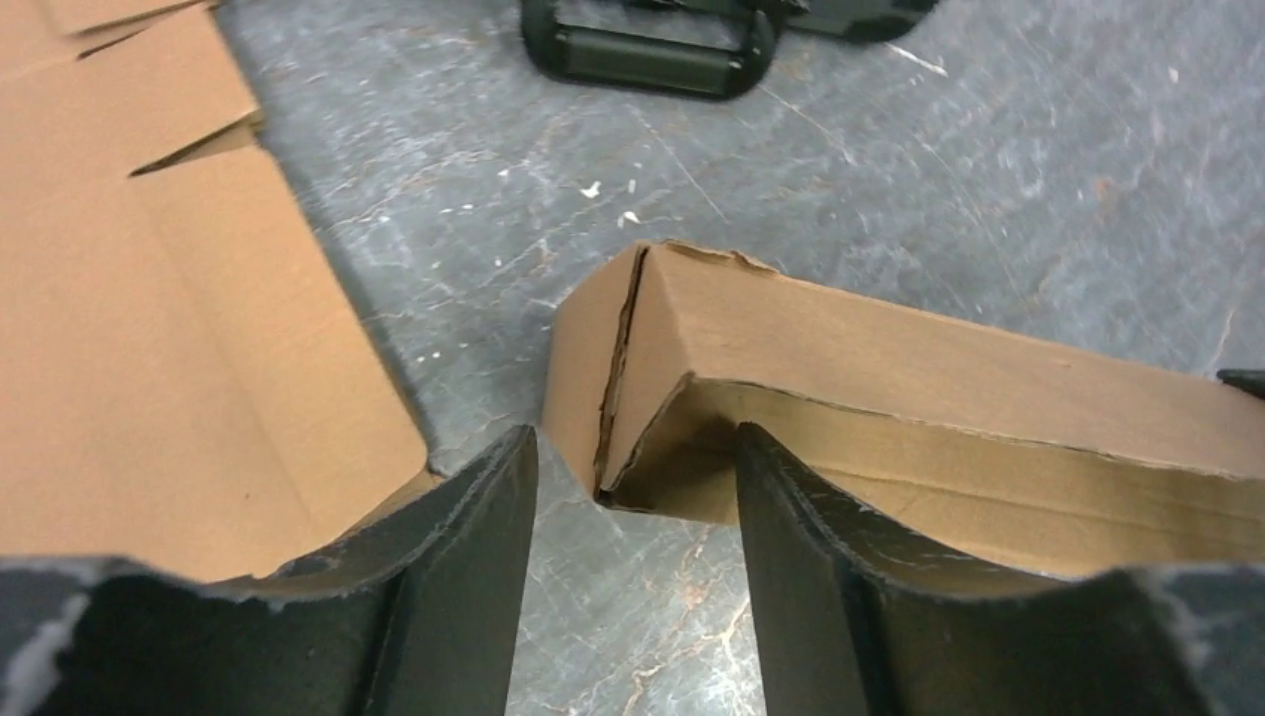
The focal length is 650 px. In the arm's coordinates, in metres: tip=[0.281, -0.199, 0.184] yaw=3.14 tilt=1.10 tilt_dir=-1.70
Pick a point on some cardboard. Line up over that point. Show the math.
Cardboard: at (1068, 458)
Where the gripper would land: (634, 440)
Offset right in the picture ≈ 0.113 m
Offset up in the picture ≈ -0.005 m
Picture right, in the arm's axes = (cos(yaw), sin(yaw)) = (cos(3.14), sin(3.14)) = (-1.000, 0.002)
Picture up, in the arm's axes = (-sin(yaw), cos(yaw)) = (-0.002, -1.000)
Move = offset right × picture right + offset up × picture up = 0.113 × (-1.000, 0.002) + (-0.005) × (-0.002, -1.000) = (-0.113, 0.005) m
Goal = tip + move = (0.281, -0.199) + (-0.113, 0.005) = (0.168, -0.194) m
Length of the move = √((-0.113)² + 0.005²) = 0.113 m
Lined up already (within 0.02 m)? 0.113 ≥ 0.02, so no
